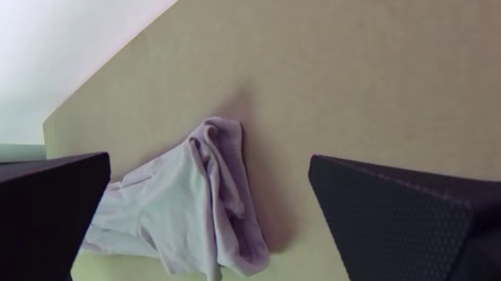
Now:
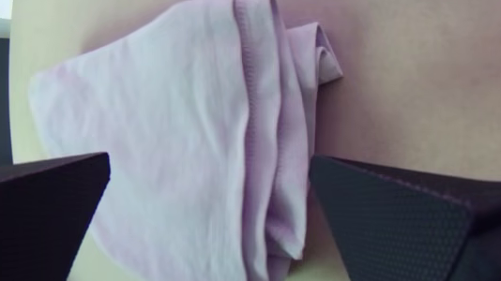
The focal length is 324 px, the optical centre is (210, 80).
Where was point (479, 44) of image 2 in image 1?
[338, 111]
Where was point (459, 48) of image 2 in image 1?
[329, 116]
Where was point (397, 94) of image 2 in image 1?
[307, 145]
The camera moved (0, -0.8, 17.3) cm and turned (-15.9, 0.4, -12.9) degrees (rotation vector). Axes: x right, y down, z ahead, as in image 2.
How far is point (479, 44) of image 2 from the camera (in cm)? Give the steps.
In image 1: (338, 111)
Lens distortion: too large to triangulate
Depth by eye ≈ 9.8 cm
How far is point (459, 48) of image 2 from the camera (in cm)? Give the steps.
In image 1: (329, 116)
Lens distortion: too large to triangulate
Depth by eye ≈ 10.5 cm
